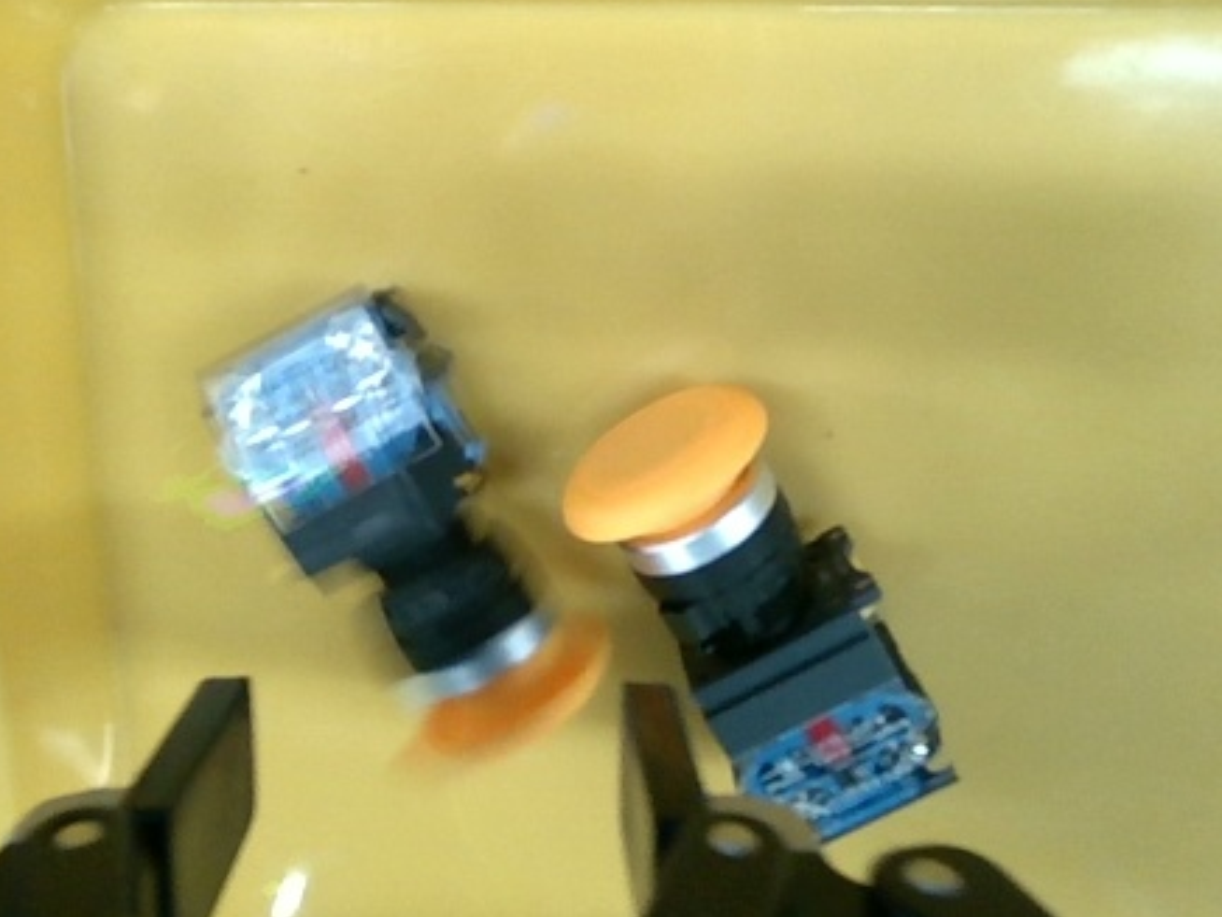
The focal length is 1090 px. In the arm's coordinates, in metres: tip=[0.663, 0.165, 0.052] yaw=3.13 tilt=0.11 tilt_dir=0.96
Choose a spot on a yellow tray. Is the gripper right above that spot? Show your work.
Yellow tray: at (976, 141)
Going straight down, the gripper lands at: (458, 664)
Gap right in the picture ~ 0.089 m
Gap up in the picture ~ 0.087 m
Picture right, in the arm's axes = (cos(yaw), sin(yaw)) = (cos(3.13), sin(3.13)) = (-1.000, 0.012)
Picture up, in the arm's axes = (-sin(yaw), cos(yaw)) = (-0.012, -1.000)
Move = gap right * picture right + gap up * picture up = 0.089 * (-1.000, 0.012) + 0.087 * (-0.012, -1.000) = (-0.090, -0.086) m
Goal = tip + move = (0.663, 0.165) + (-0.090, -0.086) = (0.573, 0.079) m
Length of the move = sqrt((-0.090)**2 + (-0.086)**2) = 0.124 m
Lined up (within 0.02 m)? 0.124 >= 0.02, so no
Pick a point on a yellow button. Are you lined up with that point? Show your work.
Yellow button: at (665, 464)
Going straight down, the gripper lands at: (458, 664)
Gap right in the picture ~ 0.035 m
Gap up in the picture ~ 0.035 m
Picture right, in the arm's axes = (cos(yaw), sin(yaw)) = (cos(3.13), sin(3.13)) = (-1.000, 0.012)
Picture up, in the arm's axes = (-sin(yaw), cos(yaw)) = (-0.012, -1.000)
Move = gap right * picture right + gap up * picture up = 0.035 * (-1.000, 0.012) + 0.035 * (-0.012, -1.000) = (-0.035, -0.035) m
Goal = tip + move = (0.663, 0.165) + (-0.035, -0.035) = (0.628, 0.130) m
Length of the move = sqrt((-0.035)**2 + (-0.035)**2) = 0.049 m
Lined up (within 0.02 m)? 0.049 >= 0.02, so no
